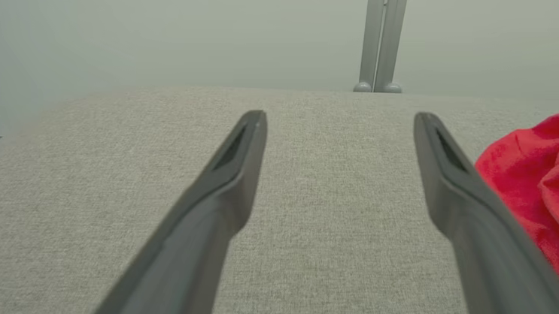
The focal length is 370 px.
From this vantage point, how far off is the spot at 516,167, in cm? No need to be exact. 26 centimetres
From this vantage point, how far off is the spot at 338,49, in cm? No need to be exact. 73 centimetres
From this vantage point, how far off is the spot at 277,68, in cm? No need to be exact. 76 centimetres
From this vantage point, how far off is the spot at 293,176, in cm? No need to be exact. 32 centimetres
